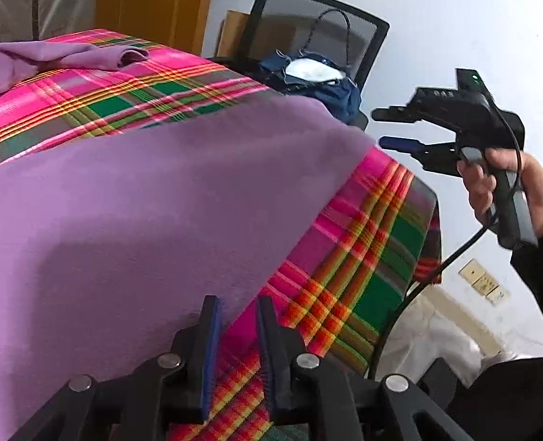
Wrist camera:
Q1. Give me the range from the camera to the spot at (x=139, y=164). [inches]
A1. Somewhere near 7.1 in.

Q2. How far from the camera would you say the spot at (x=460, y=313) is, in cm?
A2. Estimated at 99.0 cm.

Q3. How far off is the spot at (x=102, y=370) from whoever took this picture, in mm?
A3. The spot at (x=102, y=370) sits about 92 mm away.

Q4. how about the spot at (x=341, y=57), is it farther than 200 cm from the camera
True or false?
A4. false

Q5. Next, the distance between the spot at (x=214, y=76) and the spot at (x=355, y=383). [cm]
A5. I'd say 36.5 cm.

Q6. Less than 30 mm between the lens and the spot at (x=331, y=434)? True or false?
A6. false

